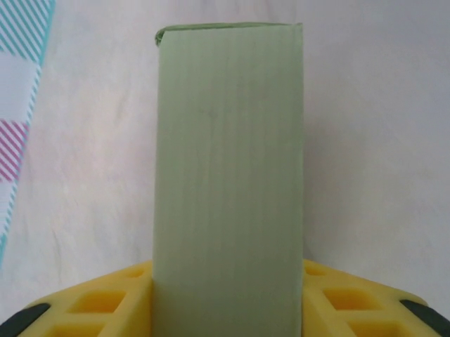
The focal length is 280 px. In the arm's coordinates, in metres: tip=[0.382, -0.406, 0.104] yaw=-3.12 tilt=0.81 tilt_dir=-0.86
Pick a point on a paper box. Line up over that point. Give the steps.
Paper box: pixel (229, 176)
Going straight down, the gripper lands at: (223, 273)
Error right in the image ≈ 0.015 m
Error up in the image ≈ 0.030 m
Image right, in the arm's axes = (cos(yaw), sin(yaw)) = (cos(-3.12), sin(-3.12)) = (-1.000, -0.022)
Image up, in the arm's axes = (-sin(yaw), cos(yaw)) = (0.022, -1.000)
Move = error right · image right + error up · image up = 0.015 · (-1.000, -0.022) + 0.030 · (0.022, -1.000) = (-0.014, -0.030) m
Goal = tip + move = (0.382, -0.406) + (-0.014, -0.030) = (0.368, -0.436) m
Length of the move = √((-0.014)² + (-0.030)²) = 0.033 m
Lined up before moving (within 0.02 m)? 0.033 ≥ 0.02, so no
